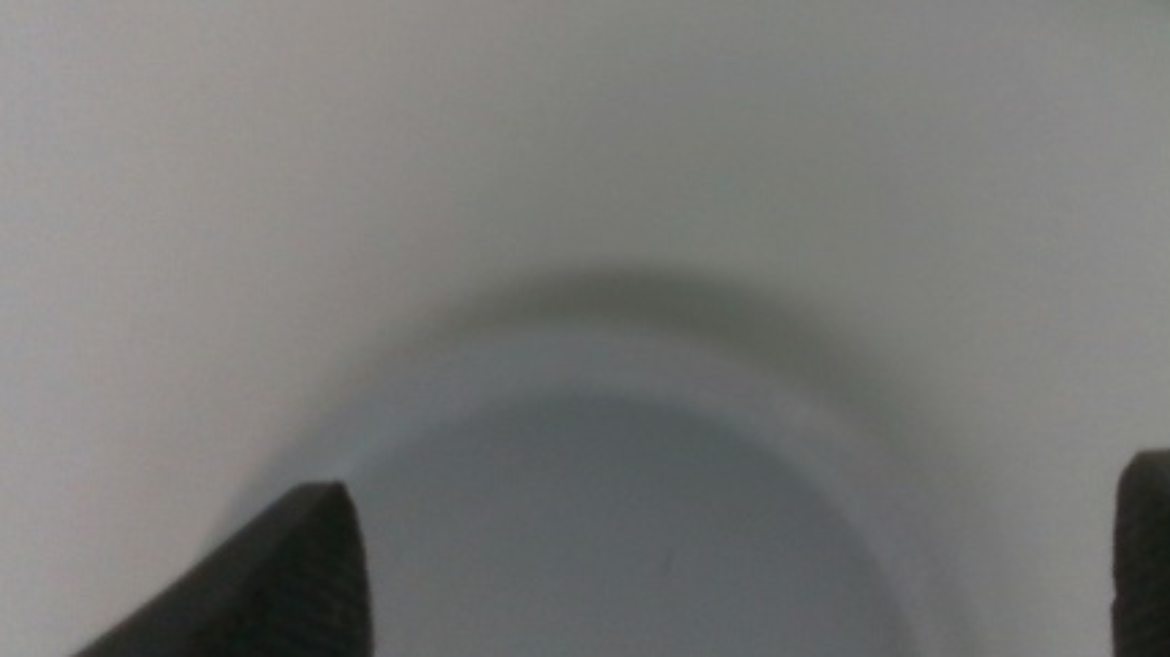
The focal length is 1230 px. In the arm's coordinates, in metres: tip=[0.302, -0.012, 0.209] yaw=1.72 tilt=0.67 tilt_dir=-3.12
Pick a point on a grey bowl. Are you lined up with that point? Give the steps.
Grey bowl: at (633, 552)
Spot straight below the gripper: (666, 601)
Gap right in the image: about -0.007 m
Gap up in the image: about 0.011 m
Image right, in the arm's axes = (cos(yaw), sin(yaw)) = (cos(1.72), sin(1.72)) = (-0.149, 0.989)
Image up, in the arm's axes = (-sin(yaw), cos(yaw)) = (-0.989, -0.149)
Move = gap right * image right + gap up * image up = -0.007 * (-0.149, 0.989) + 0.011 * (-0.989, -0.149) = (-0.010, -0.009) m
Target = tip + move = (0.302, -0.012) + (-0.010, -0.009) = (0.292, -0.021) m
Distance to move = sqrt((-0.010)^2 + (-0.009)^2) = 0.013 m
Lined up (within 0.02 m)? 0.013 < 0.02, so yes
